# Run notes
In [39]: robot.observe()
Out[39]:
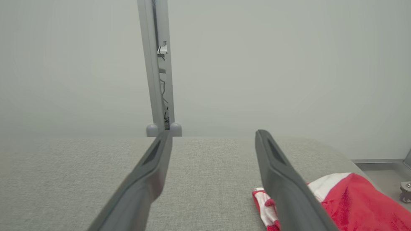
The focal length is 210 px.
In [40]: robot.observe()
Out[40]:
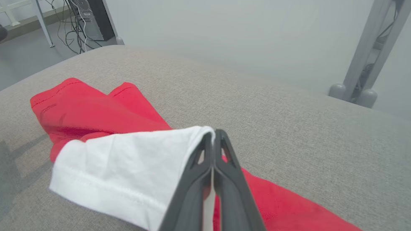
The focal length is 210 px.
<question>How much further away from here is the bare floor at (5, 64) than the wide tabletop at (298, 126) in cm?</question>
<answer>That's about 130.4 centimeters.</answer>
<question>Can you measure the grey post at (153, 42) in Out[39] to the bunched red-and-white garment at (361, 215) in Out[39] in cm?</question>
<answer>I get 57.8 centimeters.</answer>
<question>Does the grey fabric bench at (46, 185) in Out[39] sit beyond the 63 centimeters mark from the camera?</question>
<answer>no</answer>
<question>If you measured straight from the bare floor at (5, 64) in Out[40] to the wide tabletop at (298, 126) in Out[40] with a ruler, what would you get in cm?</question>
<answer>They're about 216.8 centimeters apart.</answer>
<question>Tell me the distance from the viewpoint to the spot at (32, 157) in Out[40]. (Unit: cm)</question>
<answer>Maybe 27.7 centimeters.</answer>
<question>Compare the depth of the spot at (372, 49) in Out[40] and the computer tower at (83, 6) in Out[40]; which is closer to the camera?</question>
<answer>The nearer one is the spot at (372, 49) in Out[40].</answer>
